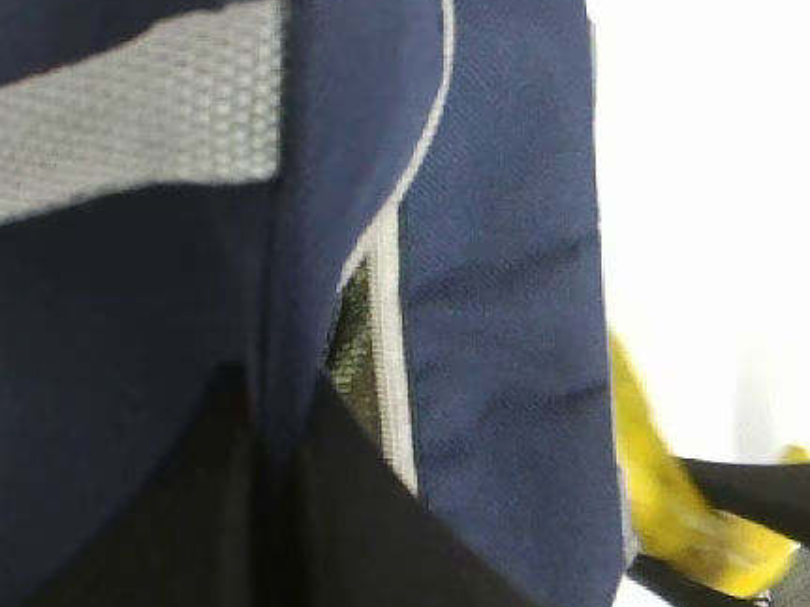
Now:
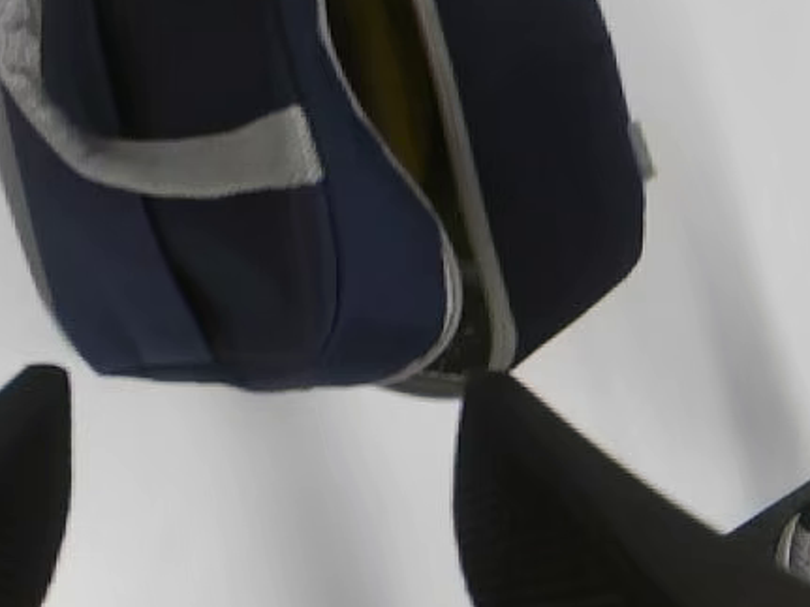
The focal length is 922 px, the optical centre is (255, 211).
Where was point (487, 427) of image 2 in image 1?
on the gripper
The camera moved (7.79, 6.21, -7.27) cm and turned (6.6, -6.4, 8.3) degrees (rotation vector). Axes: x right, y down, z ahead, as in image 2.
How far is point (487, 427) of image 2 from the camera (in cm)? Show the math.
In image 1: it moves with the camera, so can't triangulate
Depth by eye ≈ 10.8 cm
